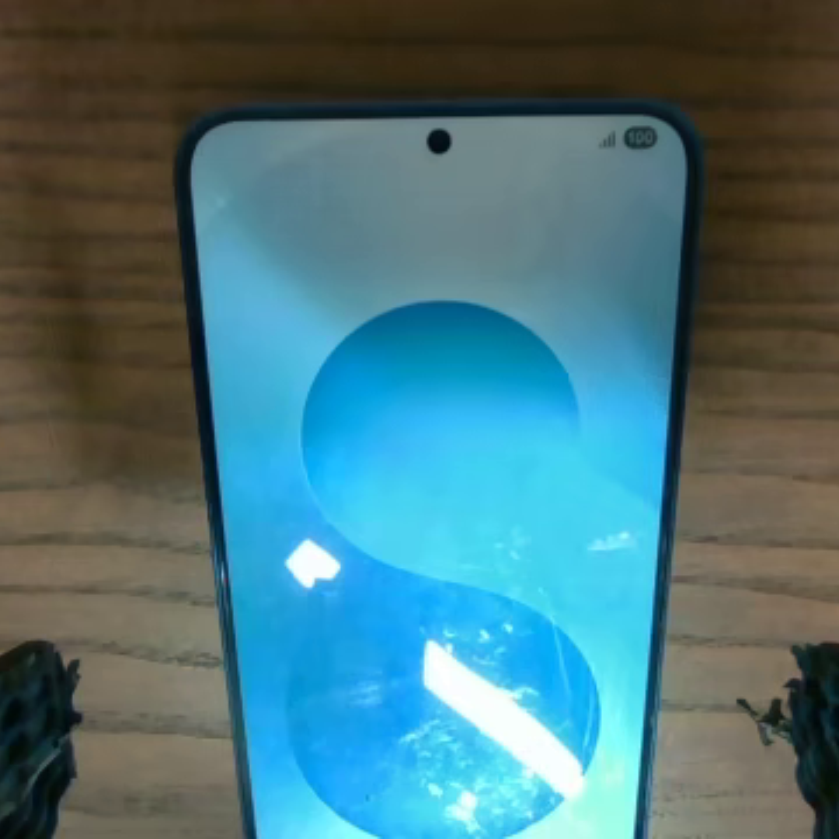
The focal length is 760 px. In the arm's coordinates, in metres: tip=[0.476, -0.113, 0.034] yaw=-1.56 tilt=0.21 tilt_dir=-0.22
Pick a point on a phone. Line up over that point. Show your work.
Phone: pixel (436, 248)
Spot straight below the gripper: (411, 583)
Gap right in the image ≈ 0.003 m
Gap up in the image ≈ 0.053 m
Image right, in the arm's axes = (cos(yaw), sin(yaw)) = (cos(-1.56), sin(-1.56)) = (0.011, -1.000)
Image up, in the arm's axes = (-sin(yaw), cos(yaw)) = (1.000, 0.011)
Move = gap right × image right + gap up × image up = 0.003 × (0.011, -1.000) + 0.053 × (1.000, 0.011) = (0.053, -0.002) m
Target = tip + move = (0.476, -0.113) + (0.053, -0.002) = (0.529, -0.115) m
Distance to move = √(0.053² + (-0.002)²) = 0.053 m
Already lined up (within 0.02 m)? 0.053 ≥ 0.02, so no
